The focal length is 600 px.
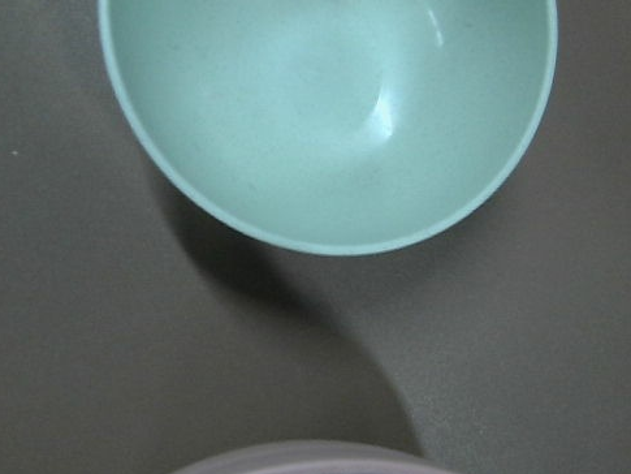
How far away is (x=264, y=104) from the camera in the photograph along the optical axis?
8.74 inches

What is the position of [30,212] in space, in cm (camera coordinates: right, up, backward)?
(-10.1, 0.8, -21.5)

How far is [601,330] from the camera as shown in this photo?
0.836 ft

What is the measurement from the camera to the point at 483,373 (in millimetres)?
245

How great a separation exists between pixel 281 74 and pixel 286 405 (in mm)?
125

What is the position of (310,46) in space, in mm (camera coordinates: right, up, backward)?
(-2, 71, -227)

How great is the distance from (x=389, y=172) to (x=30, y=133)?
0.421 ft

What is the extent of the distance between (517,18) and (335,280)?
0.111 m

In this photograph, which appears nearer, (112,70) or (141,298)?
(112,70)

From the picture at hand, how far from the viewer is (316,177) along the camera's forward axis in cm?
22.1

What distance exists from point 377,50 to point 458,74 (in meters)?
0.033

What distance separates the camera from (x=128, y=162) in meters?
0.221

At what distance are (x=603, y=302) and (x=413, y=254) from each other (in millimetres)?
88

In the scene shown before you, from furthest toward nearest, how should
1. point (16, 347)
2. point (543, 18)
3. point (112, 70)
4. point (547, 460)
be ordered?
1. point (547, 460)
2. point (16, 347)
3. point (543, 18)
4. point (112, 70)

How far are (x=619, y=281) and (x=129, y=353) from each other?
0.668ft

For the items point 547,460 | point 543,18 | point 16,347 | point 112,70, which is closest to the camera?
point 112,70

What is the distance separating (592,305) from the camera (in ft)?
0.834

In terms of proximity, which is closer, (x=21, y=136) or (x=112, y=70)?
(x=112, y=70)

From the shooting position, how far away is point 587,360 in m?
0.254

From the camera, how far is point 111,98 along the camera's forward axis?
0.219 meters

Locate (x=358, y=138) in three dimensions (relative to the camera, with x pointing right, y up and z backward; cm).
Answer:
(1.6, 3.7, -22.9)

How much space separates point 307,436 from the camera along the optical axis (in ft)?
0.762

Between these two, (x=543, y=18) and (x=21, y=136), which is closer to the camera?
(x=543, y=18)
